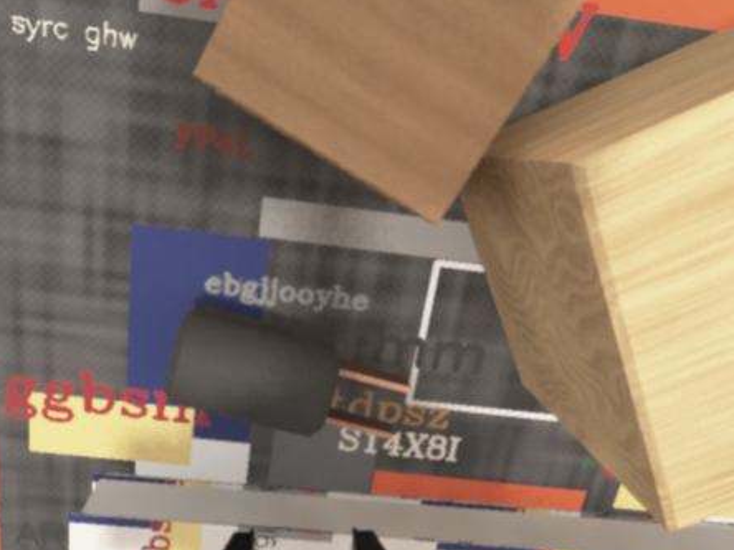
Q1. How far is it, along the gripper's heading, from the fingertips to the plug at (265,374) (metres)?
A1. 0.007 metres

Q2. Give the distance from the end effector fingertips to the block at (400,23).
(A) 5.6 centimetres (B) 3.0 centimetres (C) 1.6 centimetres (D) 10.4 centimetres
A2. (D) 10.4 centimetres

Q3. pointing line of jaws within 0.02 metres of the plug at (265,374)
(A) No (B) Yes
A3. (A) No

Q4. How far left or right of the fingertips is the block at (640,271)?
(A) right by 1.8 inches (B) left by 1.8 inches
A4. (A) right by 1.8 inches

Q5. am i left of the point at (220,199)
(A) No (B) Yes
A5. (A) No

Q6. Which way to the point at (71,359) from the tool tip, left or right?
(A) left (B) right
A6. (A) left

